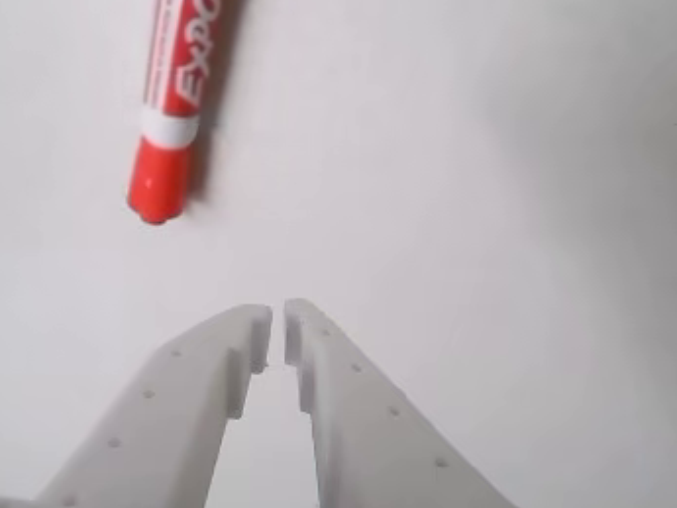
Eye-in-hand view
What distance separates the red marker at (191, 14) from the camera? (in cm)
15.6 cm

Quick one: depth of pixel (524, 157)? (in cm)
17.7 cm

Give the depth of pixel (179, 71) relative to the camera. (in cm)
16.4 cm

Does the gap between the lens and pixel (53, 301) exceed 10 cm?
yes

